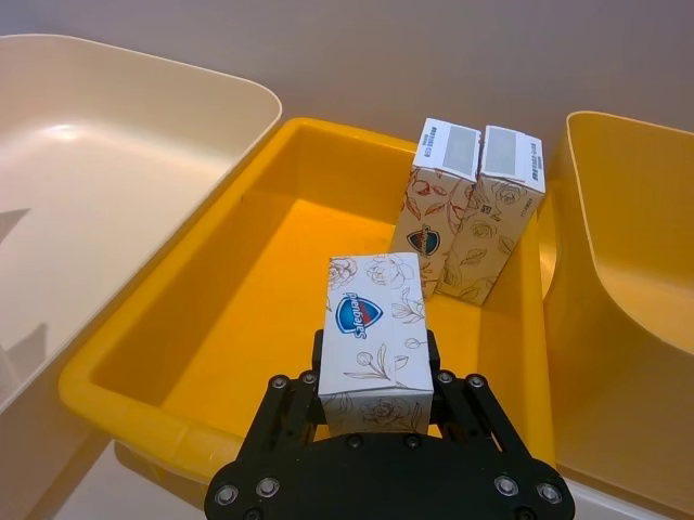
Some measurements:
(1) Guess how far the small yellow tray at (x=169, y=371) is from the lens.
Solution: Somewhere near 214 millimeters.
(2) how long is the thing, the small white carton at (x=510, y=189)
Solution: I make the small white carton at (x=510, y=189) about 113 millimeters.
(3) gripper aperture needed for the small white carton at (x=510, y=189)?
Solution: About 34 millimeters across.
